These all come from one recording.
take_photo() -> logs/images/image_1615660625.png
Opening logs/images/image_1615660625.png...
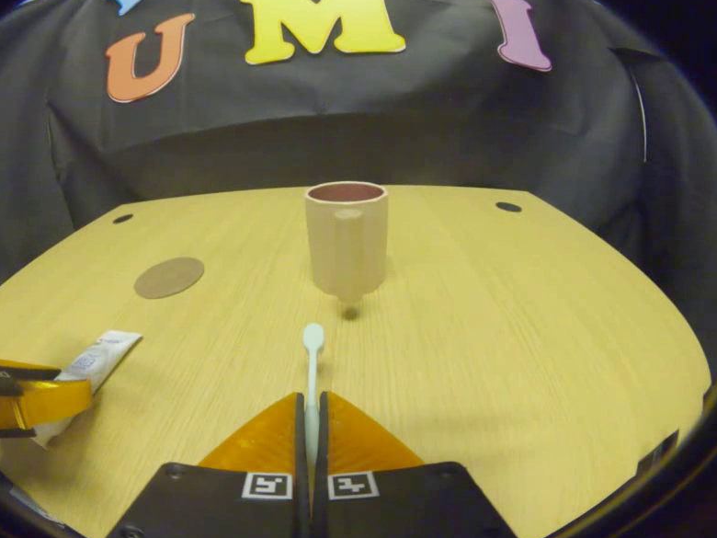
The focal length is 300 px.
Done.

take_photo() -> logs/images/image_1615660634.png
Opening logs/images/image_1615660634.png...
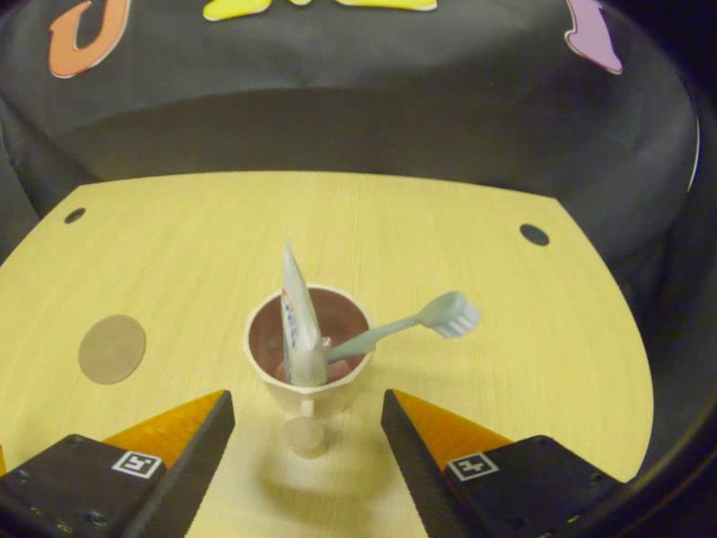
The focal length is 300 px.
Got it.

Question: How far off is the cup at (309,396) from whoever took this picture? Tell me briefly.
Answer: 5.5 in from the camera.

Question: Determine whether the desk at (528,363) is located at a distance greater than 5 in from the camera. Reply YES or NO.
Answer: YES.

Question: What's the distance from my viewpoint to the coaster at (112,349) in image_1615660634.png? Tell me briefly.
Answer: Somewhere near 8.7 in.

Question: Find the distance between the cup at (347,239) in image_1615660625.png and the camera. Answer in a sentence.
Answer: That's 8.7 in.

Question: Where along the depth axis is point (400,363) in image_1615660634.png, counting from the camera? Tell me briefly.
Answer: Close to 9.9 in.

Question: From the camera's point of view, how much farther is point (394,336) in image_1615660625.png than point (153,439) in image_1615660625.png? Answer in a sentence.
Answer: I'd say 4.2 in.

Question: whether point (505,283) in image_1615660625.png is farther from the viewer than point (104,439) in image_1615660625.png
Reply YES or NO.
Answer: YES.

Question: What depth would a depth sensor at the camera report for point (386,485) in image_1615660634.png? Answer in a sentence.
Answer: It's about 6.7 in away.

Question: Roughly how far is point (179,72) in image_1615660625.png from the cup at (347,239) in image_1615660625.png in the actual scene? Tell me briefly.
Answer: Estimated: 27.6 in.

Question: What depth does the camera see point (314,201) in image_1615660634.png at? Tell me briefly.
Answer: Roughly 16.6 in.

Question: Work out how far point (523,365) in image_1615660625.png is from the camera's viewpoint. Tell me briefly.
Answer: Estimated at 7.9 in.

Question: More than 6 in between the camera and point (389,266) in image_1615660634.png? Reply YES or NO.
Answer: YES.

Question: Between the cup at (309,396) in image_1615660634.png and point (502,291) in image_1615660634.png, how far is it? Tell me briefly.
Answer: Looks like 10.7 in.

